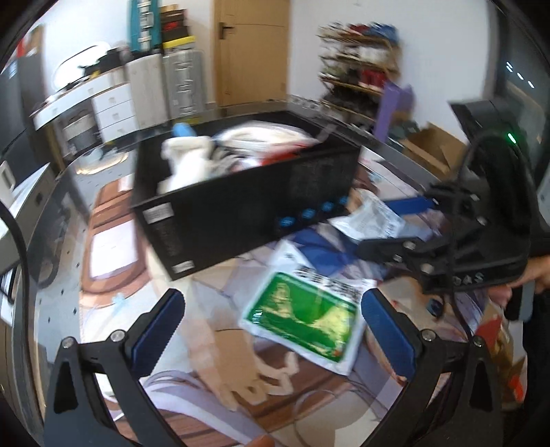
The distance between the lens and the spot at pixel (106, 228) is 18 cm.
The distance from the camera to the spot at pixel (368, 214) is 18 cm.
Between the spot at pixel (442, 311) and the spot at pixel (394, 116), the nearer to the camera turns out to be the spot at pixel (442, 311).
The estimated depth of the spot at pixel (157, 152) from the camera is 18 cm.
Compared with the spot at pixel (334, 373), the spot at pixel (442, 224) is farther from the lens by 10 cm.
The segment joining the spot at pixel (157, 152) and the spot at pixel (442, 311) has a length of 31 cm.
